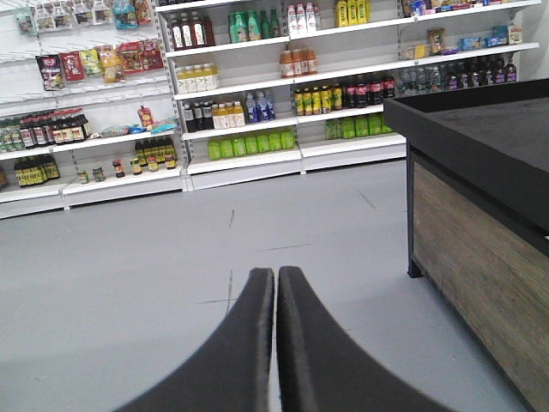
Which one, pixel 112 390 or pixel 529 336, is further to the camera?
pixel 112 390

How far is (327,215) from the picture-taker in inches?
97.12

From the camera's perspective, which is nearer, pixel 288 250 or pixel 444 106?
pixel 444 106

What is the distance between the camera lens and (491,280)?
105.3cm

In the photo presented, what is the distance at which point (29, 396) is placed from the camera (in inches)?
54.80

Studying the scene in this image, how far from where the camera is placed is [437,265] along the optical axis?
1447 mm

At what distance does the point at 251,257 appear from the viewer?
2.118 m

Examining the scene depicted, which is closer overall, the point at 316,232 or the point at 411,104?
the point at 411,104

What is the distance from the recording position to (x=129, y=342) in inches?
62.96

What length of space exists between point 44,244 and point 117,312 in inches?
44.41

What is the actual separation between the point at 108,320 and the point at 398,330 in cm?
114.4

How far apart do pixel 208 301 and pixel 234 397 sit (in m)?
1.778

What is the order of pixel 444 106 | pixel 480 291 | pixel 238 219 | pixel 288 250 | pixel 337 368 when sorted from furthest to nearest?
pixel 238 219
pixel 288 250
pixel 444 106
pixel 480 291
pixel 337 368

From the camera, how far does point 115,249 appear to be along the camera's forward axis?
2425 millimetres

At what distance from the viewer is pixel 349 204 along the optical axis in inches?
101.41

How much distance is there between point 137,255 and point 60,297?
43.2 cm

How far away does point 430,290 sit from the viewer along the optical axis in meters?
1.640

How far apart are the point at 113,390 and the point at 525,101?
1.521 metres

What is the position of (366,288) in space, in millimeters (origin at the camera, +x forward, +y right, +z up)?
(1719, 383, -388)

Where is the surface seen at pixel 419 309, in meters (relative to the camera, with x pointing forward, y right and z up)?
(1.537, 0.533, -0.420)

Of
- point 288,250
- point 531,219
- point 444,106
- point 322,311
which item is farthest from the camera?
point 288,250

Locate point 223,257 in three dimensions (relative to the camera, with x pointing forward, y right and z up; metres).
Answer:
(2.158, -0.247, -0.330)

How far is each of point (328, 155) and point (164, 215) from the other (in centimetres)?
127.3
